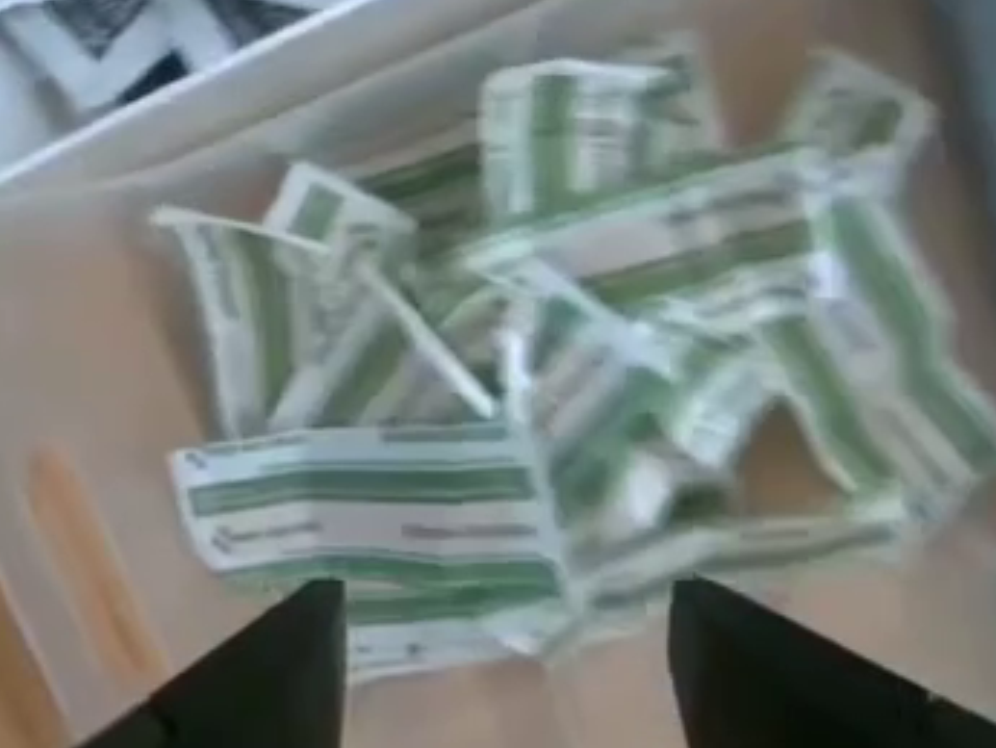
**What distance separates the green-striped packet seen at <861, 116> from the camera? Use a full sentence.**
From where the picture was taken, the green-striped packet seen at <861, 116> is about 17.8 centimetres away.

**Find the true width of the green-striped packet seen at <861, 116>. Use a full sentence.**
A gripper closing on the green-striped packet seen at <861, 116> needs an opening of about 2.4 centimetres.

